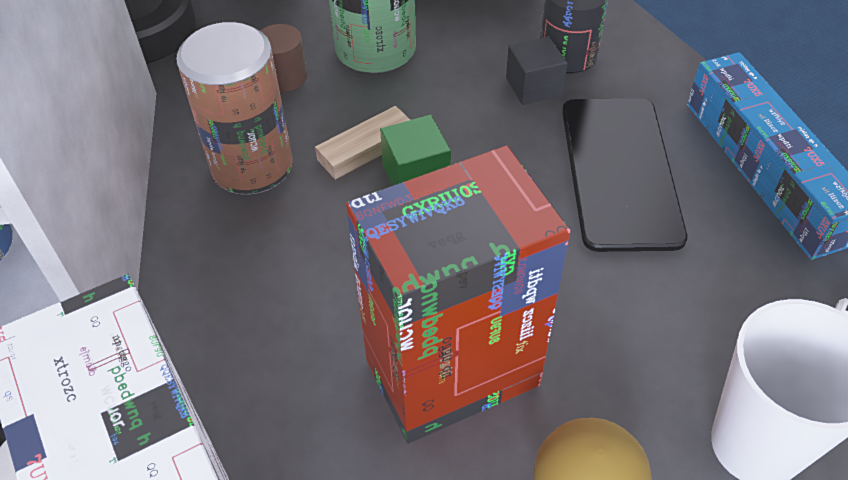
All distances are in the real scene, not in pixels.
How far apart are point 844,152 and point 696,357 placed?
1350 mm

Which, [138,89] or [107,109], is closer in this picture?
[107,109]

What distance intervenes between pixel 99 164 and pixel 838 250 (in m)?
0.53

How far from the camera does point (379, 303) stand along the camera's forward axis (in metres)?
0.46

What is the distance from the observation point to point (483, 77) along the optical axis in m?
0.76

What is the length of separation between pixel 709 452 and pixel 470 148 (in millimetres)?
303

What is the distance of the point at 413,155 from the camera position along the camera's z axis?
639mm

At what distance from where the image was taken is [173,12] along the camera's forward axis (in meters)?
0.76

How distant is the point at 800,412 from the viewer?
20.77 inches

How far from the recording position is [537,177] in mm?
681

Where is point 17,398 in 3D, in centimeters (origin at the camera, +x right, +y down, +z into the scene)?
(-15.5, 6.0, 32.3)

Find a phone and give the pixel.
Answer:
(622, 176)

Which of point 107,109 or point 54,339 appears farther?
point 107,109

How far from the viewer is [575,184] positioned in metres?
0.67

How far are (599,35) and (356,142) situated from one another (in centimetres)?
23.3

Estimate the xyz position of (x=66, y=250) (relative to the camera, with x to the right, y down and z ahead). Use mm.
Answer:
(-202, 6, 480)

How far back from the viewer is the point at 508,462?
532 millimetres
